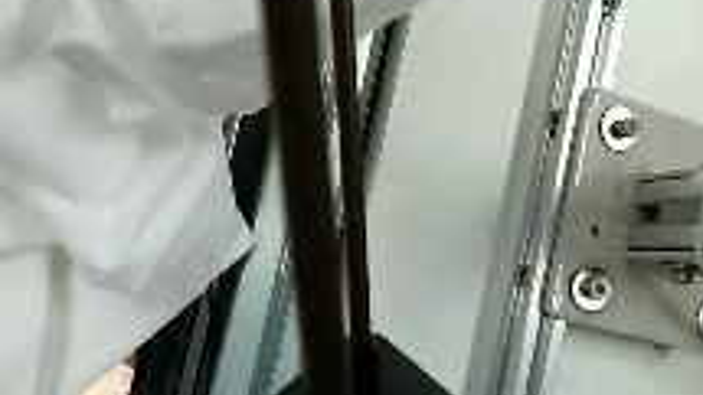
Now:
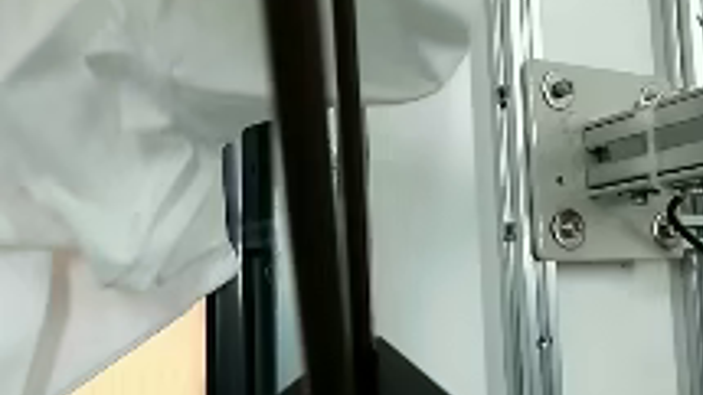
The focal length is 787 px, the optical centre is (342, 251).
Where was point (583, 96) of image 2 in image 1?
[650, 143]
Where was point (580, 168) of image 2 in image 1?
[623, 223]
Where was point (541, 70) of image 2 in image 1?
[605, 101]
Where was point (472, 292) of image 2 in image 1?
[461, 332]
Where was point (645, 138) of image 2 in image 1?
[700, 205]
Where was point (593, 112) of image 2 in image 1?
[657, 164]
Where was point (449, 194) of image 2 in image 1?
[462, 216]
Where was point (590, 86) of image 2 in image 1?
[662, 134]
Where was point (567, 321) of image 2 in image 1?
[568, 393]
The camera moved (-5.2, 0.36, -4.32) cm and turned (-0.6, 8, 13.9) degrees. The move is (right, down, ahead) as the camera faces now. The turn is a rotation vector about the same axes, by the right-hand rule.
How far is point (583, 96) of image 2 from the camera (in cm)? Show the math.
Match in image 1: (650, 143)
Lens distortion: small
With the camera's turn undone = (650, 143) rotated by (0.6, -8, -13.9) degrees = (497, 84)
Disparity in x = 497 - 583 = -86 px
Pixels from centre = 497 - 342 = 155 px
Depth = (focal length * move right - pixels from centre * move ahead) / disparity = (787 * (-5.2) - 155 * (-4.32)) / (-86) = (-4092.4 - (-669.6)) / (-86) = -3422.8 / (-86) = 39.8 cm
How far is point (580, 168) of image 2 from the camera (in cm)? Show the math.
Match in image 1: (623, 223)
Lens distortion: small
With the camera's turn undone = (623, 223) rotated by (0.6, -8, -13.9) degrees = (490, 165)
Disparity in x = 490 - 580 = -90 px
Pixels from centre = 490 - 342 = 148 px
Depth = (focal length * move right - pixels from centre * move ahead) / disparity = (787 * (-5.2) - 148 * (-4.32)) / (-90) = (-4092.4 - (-639.36)) / (-90) = -3453.04 / (-90) = 38.4 cm
